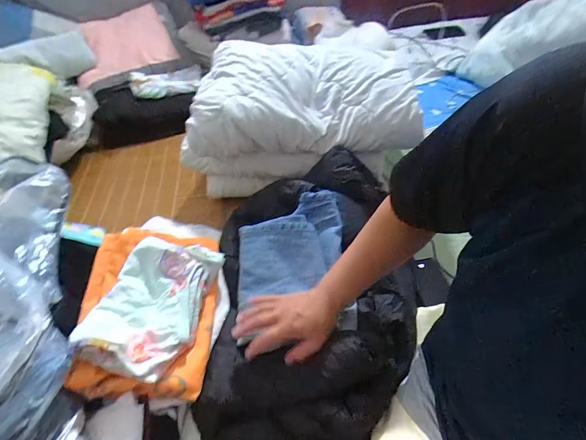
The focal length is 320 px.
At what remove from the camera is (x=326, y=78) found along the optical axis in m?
0.746

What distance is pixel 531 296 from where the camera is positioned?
304 mm

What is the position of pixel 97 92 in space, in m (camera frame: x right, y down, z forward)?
(-0.696, -0.456, 1.145)

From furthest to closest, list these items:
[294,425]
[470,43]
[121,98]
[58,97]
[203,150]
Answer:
[470,43] > [121,98] > [58,97] > [203,150] > [294,425]

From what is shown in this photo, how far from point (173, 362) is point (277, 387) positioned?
0.508 feet

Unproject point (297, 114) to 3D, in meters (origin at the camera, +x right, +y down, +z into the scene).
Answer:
(0.010, -0.231, 0.702)

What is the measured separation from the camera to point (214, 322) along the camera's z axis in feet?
1.770

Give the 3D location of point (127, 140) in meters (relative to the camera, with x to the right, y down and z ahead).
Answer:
(-0.675, -0.326, 1.311)

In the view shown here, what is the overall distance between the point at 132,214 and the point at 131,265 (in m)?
0.519

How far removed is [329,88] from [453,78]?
845mm

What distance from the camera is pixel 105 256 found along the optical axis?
558mm

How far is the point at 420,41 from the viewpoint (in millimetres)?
1455

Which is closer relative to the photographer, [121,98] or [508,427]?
[508,427]

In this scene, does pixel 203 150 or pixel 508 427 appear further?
pixel 203 150

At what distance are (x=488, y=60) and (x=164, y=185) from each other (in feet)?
4.193

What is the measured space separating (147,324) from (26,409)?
0.167 m

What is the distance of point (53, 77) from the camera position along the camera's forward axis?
1.074 meters

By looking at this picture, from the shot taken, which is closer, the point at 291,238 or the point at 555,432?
the point at 555,432

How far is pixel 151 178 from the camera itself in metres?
0.988

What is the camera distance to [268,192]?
0.666 metres

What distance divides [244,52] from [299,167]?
333 millimetres

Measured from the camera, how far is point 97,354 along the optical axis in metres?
0.428

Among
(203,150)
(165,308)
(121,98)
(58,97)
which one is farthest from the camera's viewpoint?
(121,98)
